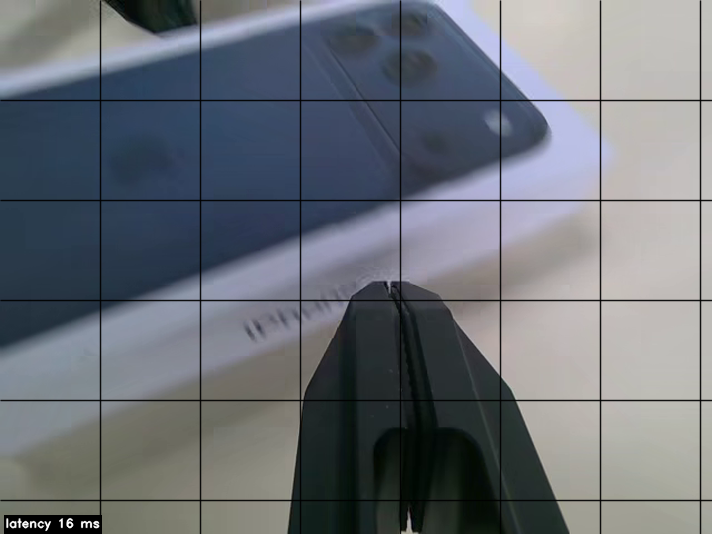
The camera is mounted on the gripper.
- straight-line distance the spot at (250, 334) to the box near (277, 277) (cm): 1.8
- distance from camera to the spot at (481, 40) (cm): 12.9
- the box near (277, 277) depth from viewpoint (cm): 8.8
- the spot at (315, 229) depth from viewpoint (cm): 9.8
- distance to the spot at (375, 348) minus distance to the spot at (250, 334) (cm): -2.9
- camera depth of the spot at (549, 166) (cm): 11.1
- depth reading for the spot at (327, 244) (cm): 9.7
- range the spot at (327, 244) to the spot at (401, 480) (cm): 5.1
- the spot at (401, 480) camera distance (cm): 6.1
